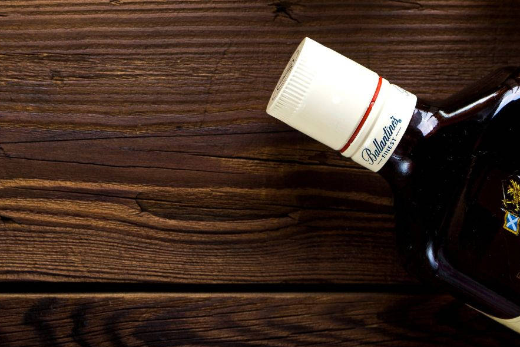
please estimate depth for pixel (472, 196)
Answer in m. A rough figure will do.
0.29 m
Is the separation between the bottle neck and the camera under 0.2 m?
no
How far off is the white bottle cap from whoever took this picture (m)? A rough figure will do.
0.26 m
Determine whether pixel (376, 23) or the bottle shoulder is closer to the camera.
the bottle shoulder
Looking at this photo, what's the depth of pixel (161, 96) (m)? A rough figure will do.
0.33 m
